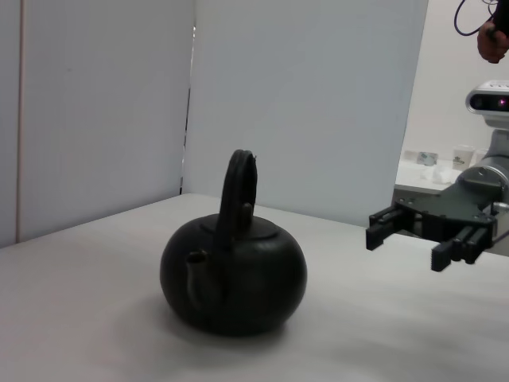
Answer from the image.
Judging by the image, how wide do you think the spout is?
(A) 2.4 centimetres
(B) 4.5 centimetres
(A)
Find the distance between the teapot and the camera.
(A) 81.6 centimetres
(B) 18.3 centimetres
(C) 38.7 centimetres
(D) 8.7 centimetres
(C)
